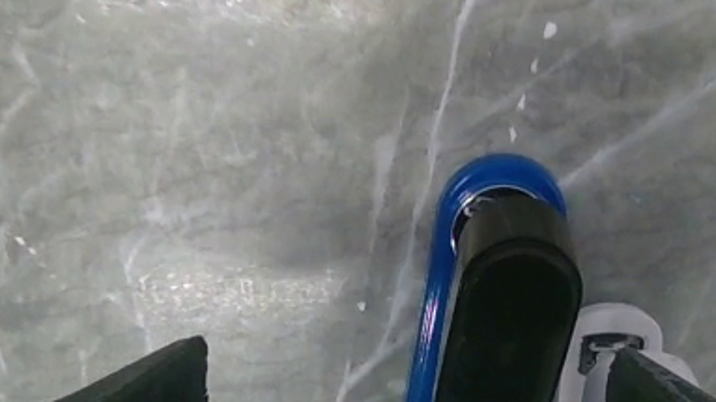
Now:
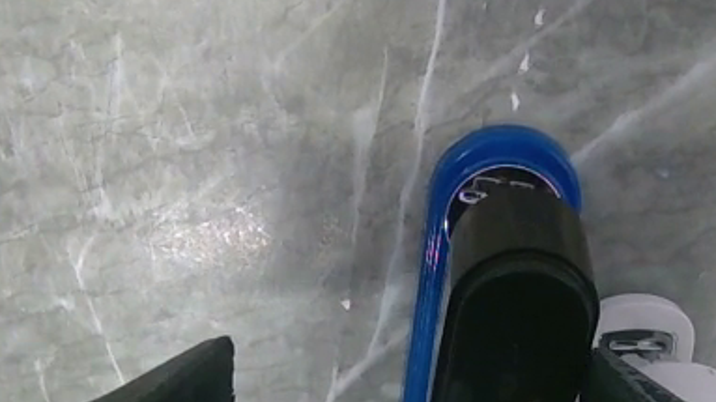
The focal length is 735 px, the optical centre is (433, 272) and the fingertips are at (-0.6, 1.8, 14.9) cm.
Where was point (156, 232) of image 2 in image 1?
[199, 236]
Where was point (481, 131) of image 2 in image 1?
[484, 158]
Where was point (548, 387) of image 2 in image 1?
[541, 356]
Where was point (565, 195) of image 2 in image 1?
[554, 212]
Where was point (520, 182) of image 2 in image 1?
[517, 194]
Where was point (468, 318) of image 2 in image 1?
[475, 295]
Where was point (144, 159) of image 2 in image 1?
[195, 173]
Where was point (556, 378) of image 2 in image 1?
[548, 348]
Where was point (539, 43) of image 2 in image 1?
[533, 87]
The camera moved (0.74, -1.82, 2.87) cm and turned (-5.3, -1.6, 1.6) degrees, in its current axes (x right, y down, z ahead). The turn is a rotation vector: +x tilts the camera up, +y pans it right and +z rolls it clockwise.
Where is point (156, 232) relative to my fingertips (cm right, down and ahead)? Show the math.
Same point in image 1: (199, 236)
Lens distortion: small
Corrected for the turn = (199, 236) rotated by (5.3, 1.6, -1.6) degrees = (218, 174)
Disparity in x = 218 - 156 = 62 px
Pixels from centre = 218 - 433 = -215 px
Depth = (focal length * move right - pixels from centre * move ahead) / disparity = (735 * 0.74 - (-215) * 2.87) / 62 = (543.9 - (-617.05)) / 62 = 1160.95 / 62 = 18.7 cm
Right of the camera = (x - centre x) * depth / focal length = (156 - 433) * 18.7 / 735 = -7.0 cm
Down from the camera = (y - centre y) * depth / focal length = (232 - 272) * 18.7 / 735 = -1.0 cm
Offset = (right, down, depth) - fingertips = (-7.0, -1.0, 18.7) - (-0.6, 1.8, 14.9) = (-6.4, -2.8, 3.8) cm
Would closing now pinch that exact spot? no
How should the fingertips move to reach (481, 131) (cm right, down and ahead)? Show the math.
Same point in image 1: (484, 158)
Lens distortion: small
Corrected for the turn = (484, 158) rotated by (5.3, 1.6, -1.6) degrees = (502, 85)
Disparity in y = 85 - 131 = -46 px
Pixels from centre = 85 - 272 = -187 px
Depth = (focal length * move down - pixels from centre * move ahead) / disparity = (735 * (-1.82) - (-187) * 2.87) / (-46) = (-1337.7 - (-536.69)) / (-46) = -801.01 / (-46) = 17.4 cm
Right of the camera = (x - centre x) * depth / focal length = (481 - 433) * 17.4 / 735 = 1.1 cm
Down from the camera = (y - centre y) * depth / focal length = (131 - 272) * 17.4 / 735 = -3.3 cm
Offset = (right, down, depth) - fingertips = (1.1, -3.3, 17.4) - (-0.6, 1.8, 14.9) = (1.7, -5.1, 2.5) cm
Would closing now pinch that exact spot? no
